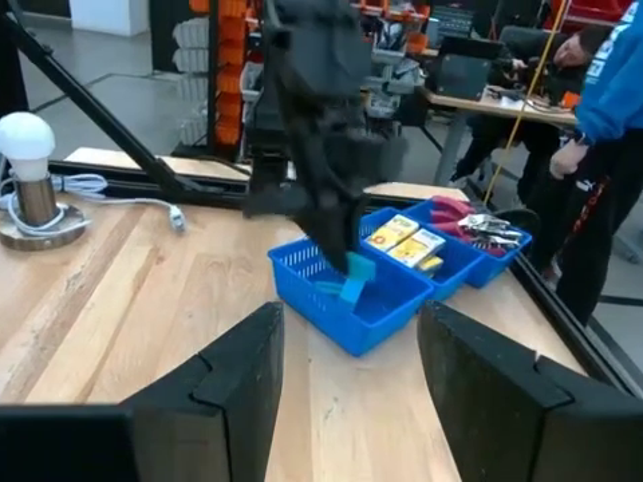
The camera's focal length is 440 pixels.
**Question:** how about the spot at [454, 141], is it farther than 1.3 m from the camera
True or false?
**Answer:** true

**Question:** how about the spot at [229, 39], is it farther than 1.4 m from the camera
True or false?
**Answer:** true

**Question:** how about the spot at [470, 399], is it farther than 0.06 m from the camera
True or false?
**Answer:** true

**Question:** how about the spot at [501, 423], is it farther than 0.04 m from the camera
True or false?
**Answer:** true

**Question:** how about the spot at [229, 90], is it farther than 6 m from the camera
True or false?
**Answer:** false

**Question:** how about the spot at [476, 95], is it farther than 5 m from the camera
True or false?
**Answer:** false

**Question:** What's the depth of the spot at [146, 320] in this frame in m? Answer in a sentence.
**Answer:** That's 0.44 m.

